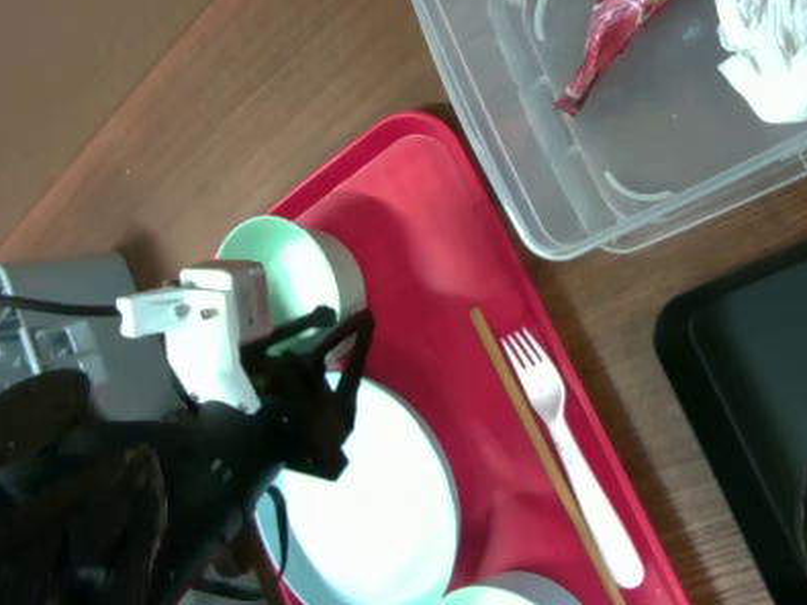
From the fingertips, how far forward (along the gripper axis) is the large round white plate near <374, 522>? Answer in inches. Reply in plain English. Close to 10.6 inches.
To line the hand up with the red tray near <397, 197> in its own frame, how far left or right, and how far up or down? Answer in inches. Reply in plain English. The alignment correction needed for the red tray near <397, 197> in the gripper frame is 2.3 inches to the left and 3.7 inches down.
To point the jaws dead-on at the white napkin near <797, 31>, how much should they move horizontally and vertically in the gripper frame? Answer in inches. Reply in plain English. You'd go 5.6 inches to the right and 1.2 inches up.
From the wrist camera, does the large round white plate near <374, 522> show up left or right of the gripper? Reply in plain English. Going by the photo, left.
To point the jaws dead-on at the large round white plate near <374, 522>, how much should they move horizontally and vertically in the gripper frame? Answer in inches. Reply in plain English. Aligning the claw with the large round white plate near <374, 522> in the gripper's own frame takes 3.0 inches to the left and 12.2 inches down.
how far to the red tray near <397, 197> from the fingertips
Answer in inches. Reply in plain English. The red tray is 14.6 inches away.
